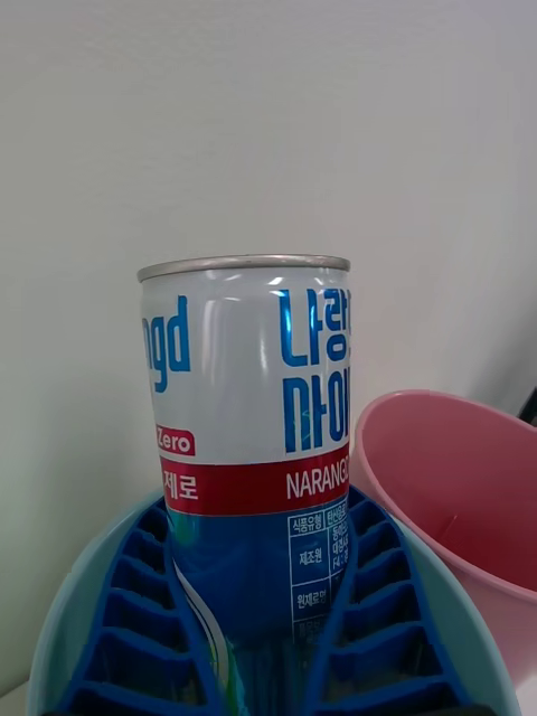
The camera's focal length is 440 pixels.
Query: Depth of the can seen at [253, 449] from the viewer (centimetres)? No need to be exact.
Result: 9 centimetres
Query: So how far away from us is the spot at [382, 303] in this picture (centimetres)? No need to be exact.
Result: 41 centimetres
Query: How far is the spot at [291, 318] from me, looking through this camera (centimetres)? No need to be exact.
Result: 9 centimetres
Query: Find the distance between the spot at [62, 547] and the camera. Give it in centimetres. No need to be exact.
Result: 29 centimetres
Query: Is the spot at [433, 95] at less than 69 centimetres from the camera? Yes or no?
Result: yes
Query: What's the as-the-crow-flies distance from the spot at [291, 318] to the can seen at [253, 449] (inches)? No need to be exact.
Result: 1 inch
